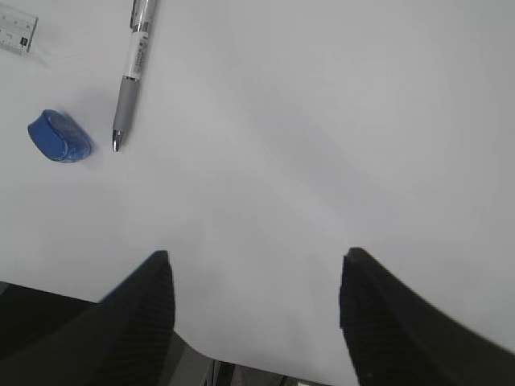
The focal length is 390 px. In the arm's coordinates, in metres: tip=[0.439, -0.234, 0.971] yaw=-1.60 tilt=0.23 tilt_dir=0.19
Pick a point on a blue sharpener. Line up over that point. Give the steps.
Blue sharpener: pixel (59, 137)
Going straight down, the gripper lands at: (262, 163)
Offset right in the image ≈ -0.138 m
Offset up in the image ≈ 0.022 m
Image right, in the arm's axes = (cos(yaw), sin(yaw)) = (cos(-1.60), sin(-1.60)) = (-0.029, -1.000)
Image up, in the arm's axes = (-sin(yaw), cos(yaw)) = (1.000, -0.029)
Move = offset right × image right + offset up × image up = -0.138 × (-0.029, -1.000) + 0.022 × (1.000, -0.029) = (0.026, 0.137) m
Target = tip + move = (0.439, -0.234) + (0.026, 0.137) = (0.465, -0.097) m
Length of the move = √(0.026² + 0.137²) = 0.139 m
Lined up before the move (within 0.02 m)? 0.139 ≥ 0.02, so no
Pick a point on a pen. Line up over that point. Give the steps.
Pen: pixel (132, 72)
Going straight down, the gripper lands at: (262, 163)
Offset right in the image ≈ -0.095 m
Offset up in the image ≈ 0.066 m
Image right, in the arm's axes = (cos(yaw), sin(yaw)) = (cos(-1.60), sin(-1.60)) = (-0.029, -1.000)
Image up, in the arm's axes = (-sin(yaw), cos(yaw)) = (1.000, -0.029)
Move = offset right × image right + offset up × image up = -0.095 × (-0.029, -1.000) + 0.066 × (1.000, -0.029) = (0.069, 0.093) m
Target = tip + move = (0.439, -0.234) + (0.069, 0.093) = (0.508, -0.141) m
Length of the move = √(0.069² + 0.093²) = 0.116 m
Lined up before the move (within 0.02 m)? 0.116 ≥ 0.02, so no
